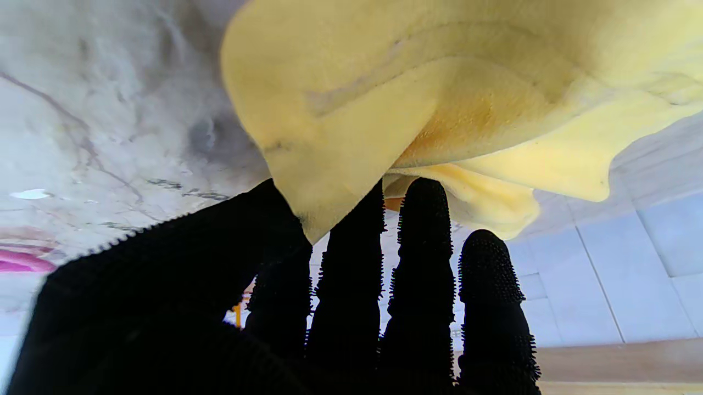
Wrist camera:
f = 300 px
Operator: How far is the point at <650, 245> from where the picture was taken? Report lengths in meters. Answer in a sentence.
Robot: The point at <650, 245> has a depth from the camera of 0.27 m.
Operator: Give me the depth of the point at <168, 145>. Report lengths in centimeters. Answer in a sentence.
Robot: From the viewpoint of this photo, the point at <168, 145> is 8 cm away.
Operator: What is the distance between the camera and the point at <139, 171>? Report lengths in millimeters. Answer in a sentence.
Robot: Along the camera's viewing axis, the point at <139, 171> is 96 mm out.
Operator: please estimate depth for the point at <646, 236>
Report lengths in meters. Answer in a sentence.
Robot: The range from the camera to the point at <646, 236> is 0.27 m.
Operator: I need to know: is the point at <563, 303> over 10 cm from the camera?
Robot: Yes.
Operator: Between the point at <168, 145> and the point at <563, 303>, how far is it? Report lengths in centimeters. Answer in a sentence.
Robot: The point at <563, 303> and the point at <168, 145> are 38 cm apart.
